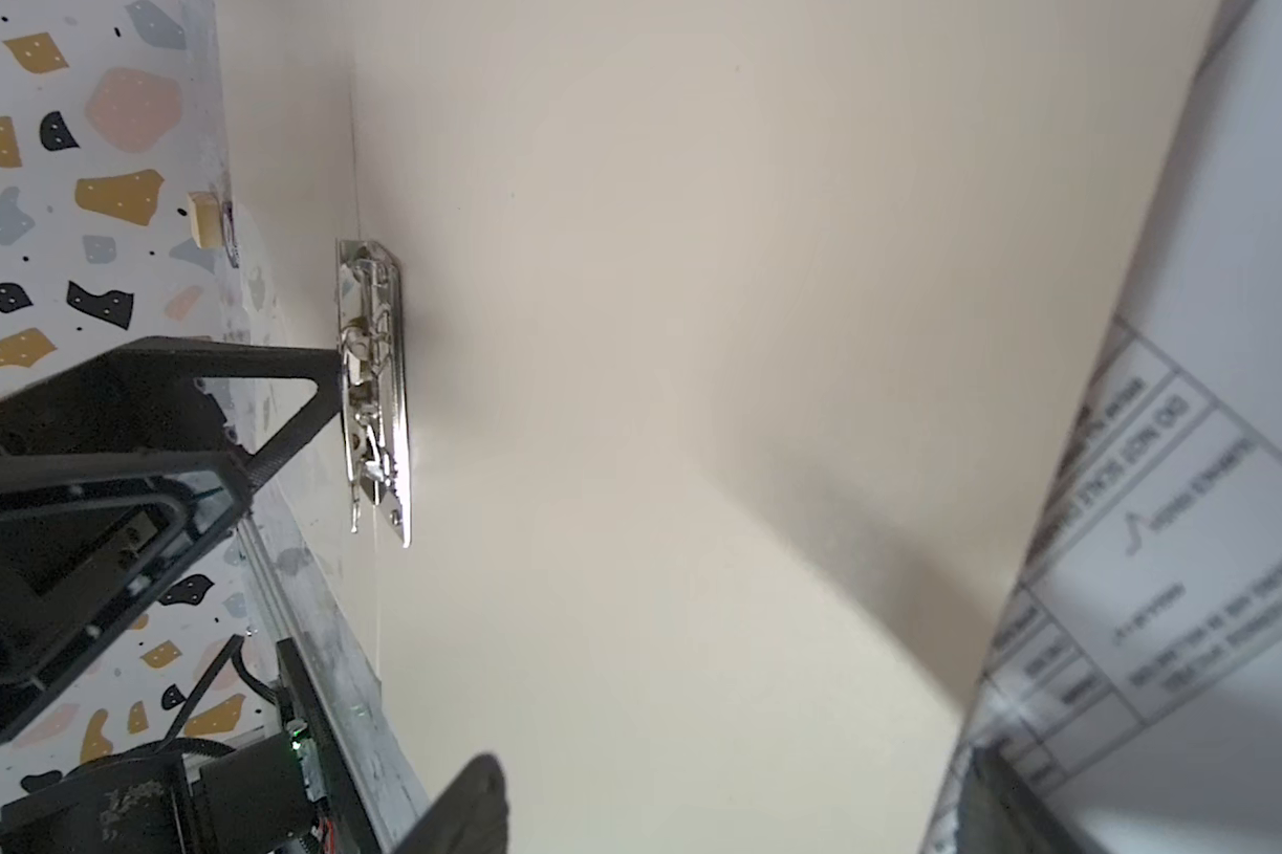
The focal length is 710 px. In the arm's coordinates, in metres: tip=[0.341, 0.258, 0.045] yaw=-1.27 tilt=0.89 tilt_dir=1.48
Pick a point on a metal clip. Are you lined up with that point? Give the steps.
Metal clip: at (369, 274)
Where the gripper would land if lowered vertically: (841, 719)
Offset right in the image ≈ -0.187 m
Offset up in the image ≈ 0.062 m
Image right, in the arm's axes = (cos(yaw), sin(yaw)) = (cos(-1.27), sin(-1.27)) = (0.296, -0.955)
Image up, in the arm's axes = (-sin(yaw), cos(yaw)) = (0.955, 0.296)
Move = offset right * image right + offset up * image up = -0.187 * (0.296, -0.955) + 0.062 * (0.955, 0.296) = (0.004, 0.197) m
New position = tip + move = (0.341, 0.258) + (0.004, 0.197) = (0.345, 0.455) m
Distance to move = sqrt(0.004^2 + 0.197^2) = 0.197 m
Lined up (within 0.02 m)? 0.197 >= 0.02, so no
